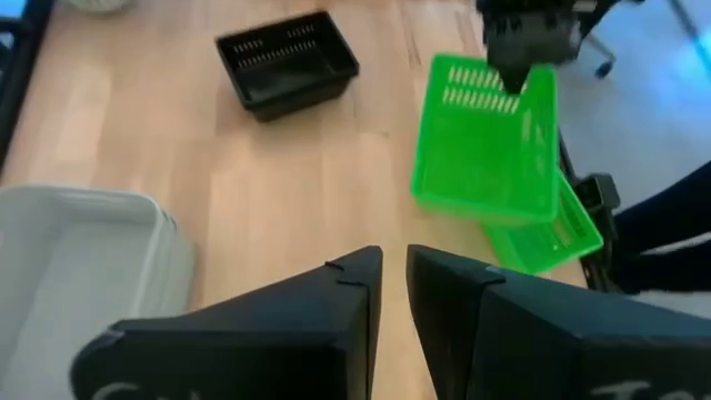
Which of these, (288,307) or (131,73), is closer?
(288,307)

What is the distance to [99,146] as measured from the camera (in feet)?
1.524

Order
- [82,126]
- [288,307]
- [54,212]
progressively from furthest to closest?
[82,126], [54,212], [288,307]

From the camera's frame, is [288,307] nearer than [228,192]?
Yes

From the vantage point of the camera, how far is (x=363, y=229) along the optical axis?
0.473 meters

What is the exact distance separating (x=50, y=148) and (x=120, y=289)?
0.217 m

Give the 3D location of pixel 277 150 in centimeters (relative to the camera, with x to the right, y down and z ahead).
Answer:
(-11.3, -7.3, 50.0)

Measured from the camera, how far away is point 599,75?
176.3 centimetres

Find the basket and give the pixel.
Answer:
(488, 140)

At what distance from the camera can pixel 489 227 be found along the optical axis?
1.512 ft

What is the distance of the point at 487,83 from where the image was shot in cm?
38.2

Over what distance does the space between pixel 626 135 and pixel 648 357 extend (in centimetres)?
204.4

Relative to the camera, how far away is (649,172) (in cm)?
158.0

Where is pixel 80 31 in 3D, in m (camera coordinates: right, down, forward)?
(-0.415, -0.256, 0.531)

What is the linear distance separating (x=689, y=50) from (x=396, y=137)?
2.393m

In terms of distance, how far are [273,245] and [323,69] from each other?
0.282 meters

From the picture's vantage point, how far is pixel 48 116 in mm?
470

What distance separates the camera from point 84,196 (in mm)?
351
